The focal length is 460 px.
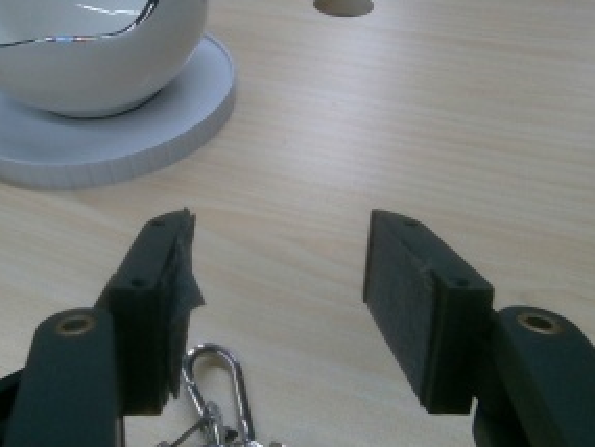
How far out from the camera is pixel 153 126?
0.23m

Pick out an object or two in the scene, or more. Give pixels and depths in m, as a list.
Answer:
- carabiner (216, 381): 0.160 m

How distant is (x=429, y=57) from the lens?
33.0 centimetres

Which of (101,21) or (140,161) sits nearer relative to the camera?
(140,161)

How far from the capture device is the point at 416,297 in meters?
0.08

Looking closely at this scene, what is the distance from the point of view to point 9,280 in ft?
0.59

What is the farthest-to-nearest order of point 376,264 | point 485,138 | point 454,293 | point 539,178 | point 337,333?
point 485,138 → point 539,178 → point 337,333 → point 376,264 → point 454,293

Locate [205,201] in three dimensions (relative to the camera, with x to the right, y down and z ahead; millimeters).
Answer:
(-45, -11, 220)

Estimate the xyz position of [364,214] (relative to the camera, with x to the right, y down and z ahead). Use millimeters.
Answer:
(31, -5, 222)

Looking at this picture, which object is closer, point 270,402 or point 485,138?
point 270,402

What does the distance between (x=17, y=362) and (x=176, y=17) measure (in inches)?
6.31

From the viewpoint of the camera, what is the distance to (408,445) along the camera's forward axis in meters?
0.15

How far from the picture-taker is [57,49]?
17.9 cm

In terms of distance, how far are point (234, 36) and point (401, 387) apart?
0.910 ft

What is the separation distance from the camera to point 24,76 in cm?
18.6

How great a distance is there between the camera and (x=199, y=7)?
0.21 metres

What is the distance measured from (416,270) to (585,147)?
0.23 m

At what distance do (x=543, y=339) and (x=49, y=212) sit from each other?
210 millimetres
